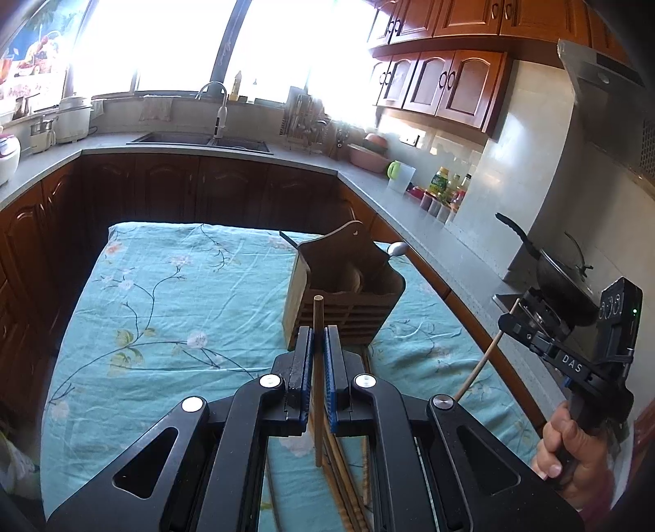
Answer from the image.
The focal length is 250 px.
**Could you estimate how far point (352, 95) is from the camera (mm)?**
1562

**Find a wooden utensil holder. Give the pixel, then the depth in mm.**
(344, 294), 309mm

